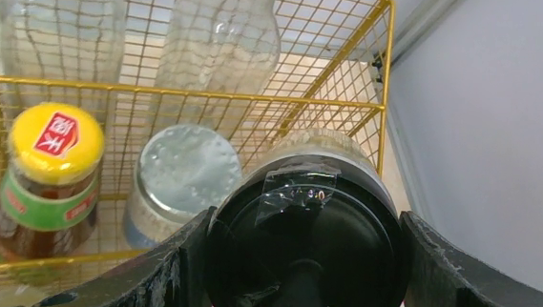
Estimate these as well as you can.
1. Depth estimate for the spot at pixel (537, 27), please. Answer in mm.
around 441 millimetres
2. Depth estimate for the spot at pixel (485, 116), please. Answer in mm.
around 495 millimetres
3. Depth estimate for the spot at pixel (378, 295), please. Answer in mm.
around 117 millimetres
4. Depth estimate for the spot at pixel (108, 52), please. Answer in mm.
around 226 millimetres
